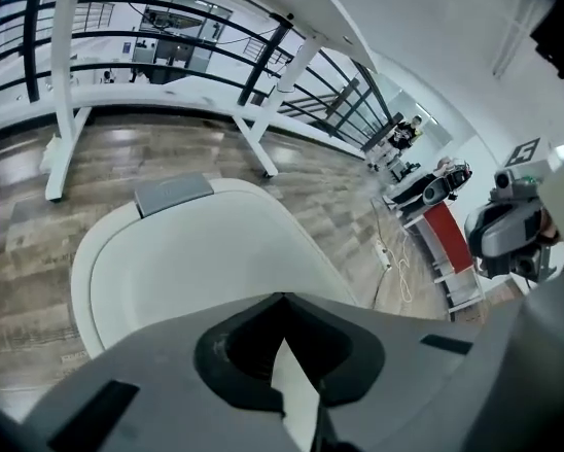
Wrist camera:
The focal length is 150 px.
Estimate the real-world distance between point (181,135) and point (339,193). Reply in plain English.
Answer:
1.26 metres
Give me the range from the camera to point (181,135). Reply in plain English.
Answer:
Around 0.67 metres.
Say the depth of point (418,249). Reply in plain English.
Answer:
Roughly 2.11 metres from the viewpoint.
